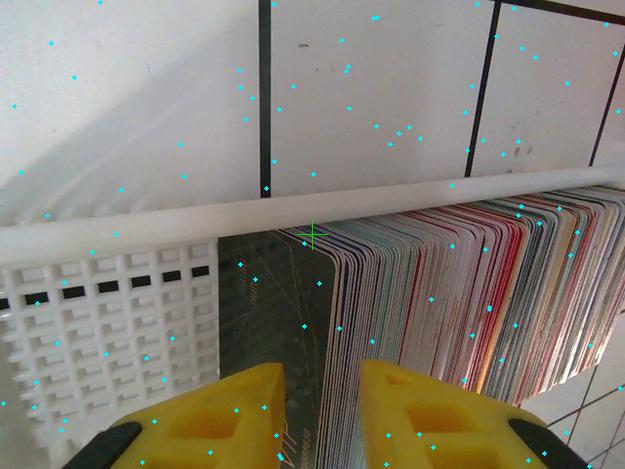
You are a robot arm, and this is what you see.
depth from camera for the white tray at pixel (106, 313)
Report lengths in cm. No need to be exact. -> about 12 cm
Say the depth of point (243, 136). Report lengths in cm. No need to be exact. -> about 13 cm
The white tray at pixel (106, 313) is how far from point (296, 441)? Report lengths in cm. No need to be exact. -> about 7 cm
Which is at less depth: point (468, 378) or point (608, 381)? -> point (468, 378)
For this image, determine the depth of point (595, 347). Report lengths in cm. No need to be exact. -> about 18 cm
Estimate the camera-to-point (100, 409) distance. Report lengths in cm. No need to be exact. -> about 13 cm
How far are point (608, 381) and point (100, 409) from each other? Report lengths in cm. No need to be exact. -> about 42 cm
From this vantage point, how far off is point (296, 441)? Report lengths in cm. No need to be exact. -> about 11 cm
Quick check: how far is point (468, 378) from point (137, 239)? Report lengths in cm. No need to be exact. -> about 12 cm
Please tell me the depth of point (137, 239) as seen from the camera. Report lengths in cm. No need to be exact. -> about 8 cm
